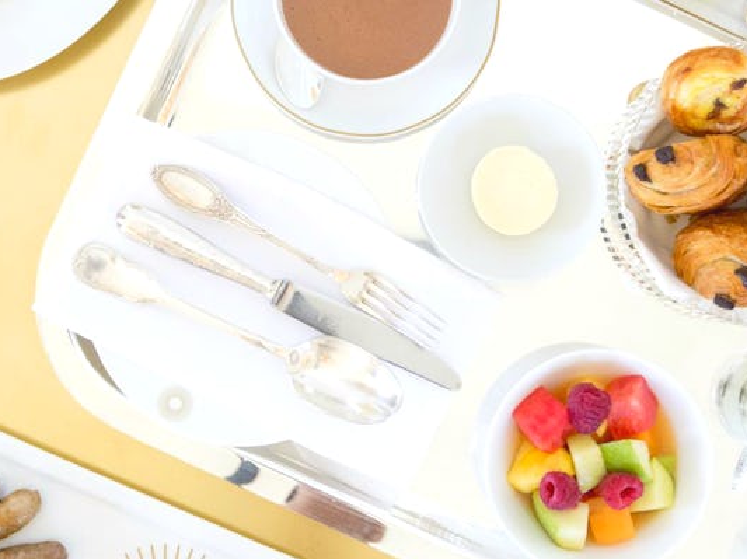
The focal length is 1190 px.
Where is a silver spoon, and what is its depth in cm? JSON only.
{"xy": [306, 362], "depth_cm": 66.9}
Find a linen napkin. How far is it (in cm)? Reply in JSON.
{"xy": [220, 356], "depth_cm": 68.1}
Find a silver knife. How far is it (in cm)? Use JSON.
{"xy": [288, 296], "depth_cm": 67.1}
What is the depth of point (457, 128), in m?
0.664
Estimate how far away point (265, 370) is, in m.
0.683
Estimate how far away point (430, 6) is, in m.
0.648
